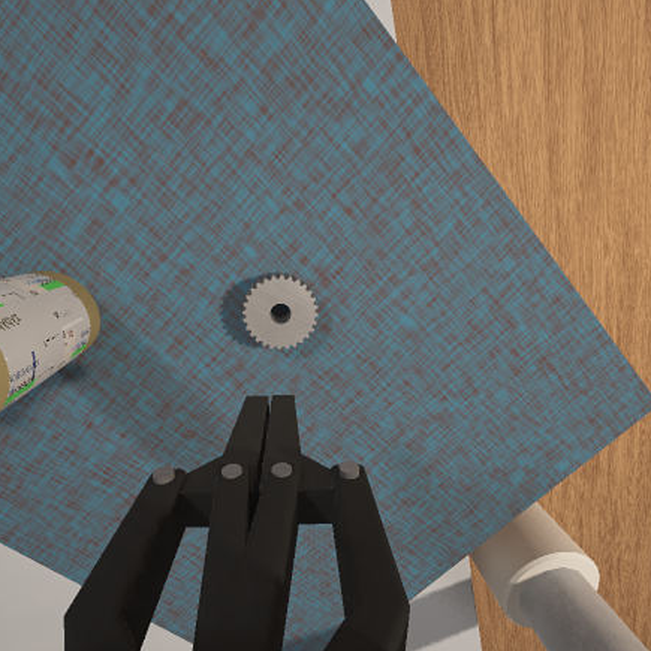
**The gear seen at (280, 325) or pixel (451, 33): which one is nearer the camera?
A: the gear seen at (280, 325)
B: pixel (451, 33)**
A

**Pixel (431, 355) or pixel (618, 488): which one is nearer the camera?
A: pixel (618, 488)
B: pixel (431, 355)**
B

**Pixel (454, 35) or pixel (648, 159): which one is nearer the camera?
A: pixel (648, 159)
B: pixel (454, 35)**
B

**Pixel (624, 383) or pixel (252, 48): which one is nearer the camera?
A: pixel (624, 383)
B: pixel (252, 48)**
B

